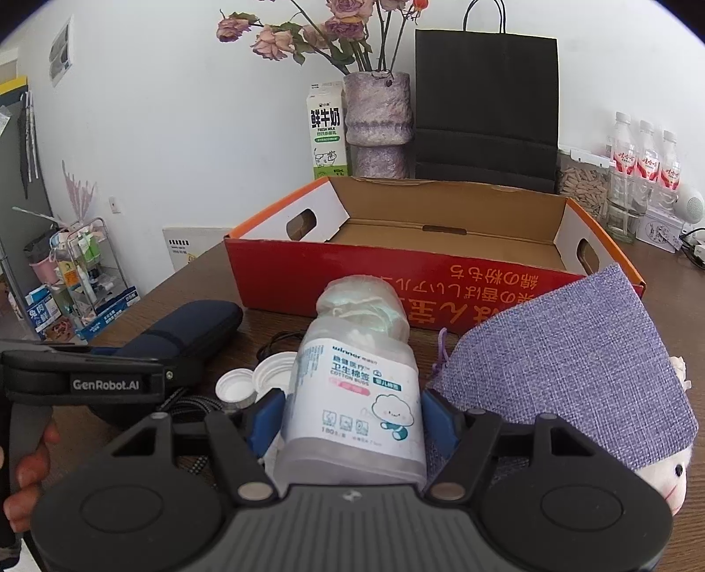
Measured across, the white label @ (356, 398) comes to 51mm.
